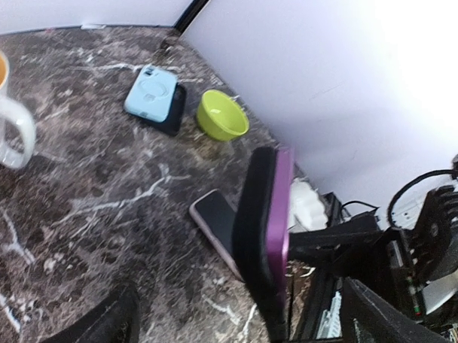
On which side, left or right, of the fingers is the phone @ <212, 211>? Left.
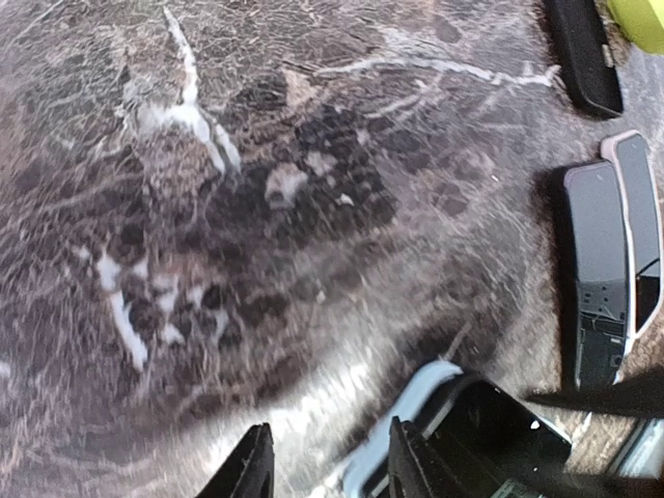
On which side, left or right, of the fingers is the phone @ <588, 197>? Right.
